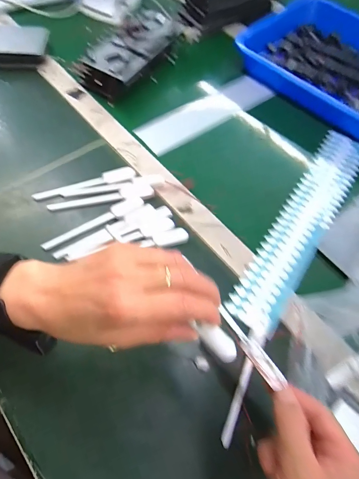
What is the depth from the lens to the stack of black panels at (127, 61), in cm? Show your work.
Edges: (86, 89), (167, 15)
Real size across the view ≈ 19.3 cm
Size in the image = √((167 - 86)² + (89 - 15)²) = 110 px
Focal length ≈ 300 px
Distance from the camera = focal length × real size / size in the image = 300 × 19.3 / 110 = 52.6 cm
